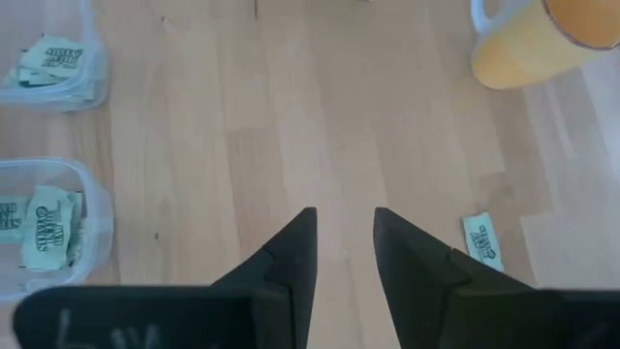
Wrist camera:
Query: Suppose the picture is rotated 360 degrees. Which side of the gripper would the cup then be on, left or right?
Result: Right
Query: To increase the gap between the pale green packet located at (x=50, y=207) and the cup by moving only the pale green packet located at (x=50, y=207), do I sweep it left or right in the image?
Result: Left
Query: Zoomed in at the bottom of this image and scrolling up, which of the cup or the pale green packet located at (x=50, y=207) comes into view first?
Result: The pale green packet
